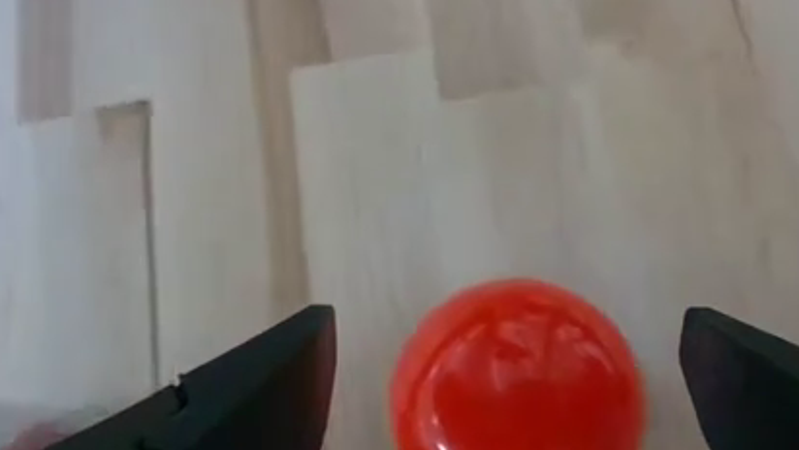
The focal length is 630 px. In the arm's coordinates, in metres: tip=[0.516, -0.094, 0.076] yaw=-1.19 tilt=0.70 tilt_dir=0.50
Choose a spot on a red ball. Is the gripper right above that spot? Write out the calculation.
Red ball: at (514, 394)
Going straight down, the gripper lands at: (512, 347)
Error right in the image ≈ 0.000 m
Error up in the image ≈ -0.009 m
Image right, in the arm's axes = (cos(yaw), sin(yaw)) = (cos(-1.19), sin(-1.19)) = (0.372, -0.928)
Image up, in the arm's axes = (-sin(yaw), cos(yaw)) = (0.928, 0.372)
Move = error right × image right + error up × image up = 0.000 × (0.372, -0.928) + (-0.009) × (0.928, 0.372) = (-0.008, -0.003) m
Target = tip + move = (0.516, -0.094) + (-0.008, -0.003) = (0.508, -0.097) m
Length of the move = √((-0.008)² + (-0.003)²) = 0.009 m
Lined up (within 0.02 m)? 0.009 < 0.02, so yes
